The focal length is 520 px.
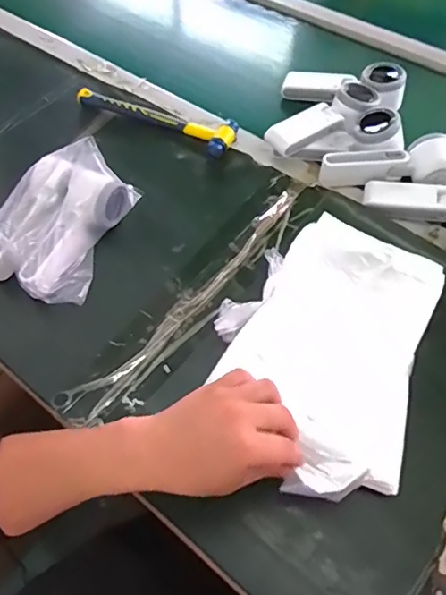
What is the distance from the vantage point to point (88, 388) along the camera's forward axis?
1.716 ft

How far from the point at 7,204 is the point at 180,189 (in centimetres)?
21.6

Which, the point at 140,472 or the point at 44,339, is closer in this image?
the point at 140,472

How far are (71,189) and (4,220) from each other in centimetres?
8.2

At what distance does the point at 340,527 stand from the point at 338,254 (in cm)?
25.2

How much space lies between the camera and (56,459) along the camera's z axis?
0.405 metres

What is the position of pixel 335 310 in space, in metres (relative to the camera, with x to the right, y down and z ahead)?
(0.109, 0.012, 0.518)

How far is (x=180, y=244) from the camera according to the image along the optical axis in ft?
2.049

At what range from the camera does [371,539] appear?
462 mm

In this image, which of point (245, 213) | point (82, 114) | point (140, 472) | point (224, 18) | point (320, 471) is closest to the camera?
point (140, 472)

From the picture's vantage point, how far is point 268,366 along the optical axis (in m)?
0.480

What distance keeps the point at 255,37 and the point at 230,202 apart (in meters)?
1.587

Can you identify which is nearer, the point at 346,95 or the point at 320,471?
the point at 320,471

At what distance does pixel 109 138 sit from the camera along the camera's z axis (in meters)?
0.722

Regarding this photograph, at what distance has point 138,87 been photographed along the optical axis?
2.553ft

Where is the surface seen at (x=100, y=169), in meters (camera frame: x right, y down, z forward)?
(-0.143, -0.149, 0.594)

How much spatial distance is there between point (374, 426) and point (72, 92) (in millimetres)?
638

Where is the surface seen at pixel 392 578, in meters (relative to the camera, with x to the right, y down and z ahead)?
(0.137, 0.227, 0.448)

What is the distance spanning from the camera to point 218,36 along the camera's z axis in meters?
2.003

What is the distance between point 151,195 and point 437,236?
1.154ft

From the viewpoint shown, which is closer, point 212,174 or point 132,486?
point 132,486

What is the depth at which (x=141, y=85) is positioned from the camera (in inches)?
30.67

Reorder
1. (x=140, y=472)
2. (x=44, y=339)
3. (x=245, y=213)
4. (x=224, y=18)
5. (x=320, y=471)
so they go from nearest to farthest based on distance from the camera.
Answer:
1. (x=140, y=472)
2. (x=320, y=471)
3. (x=44, y=339)
4. (x=245, y=213)
5. (x=224, y=18)
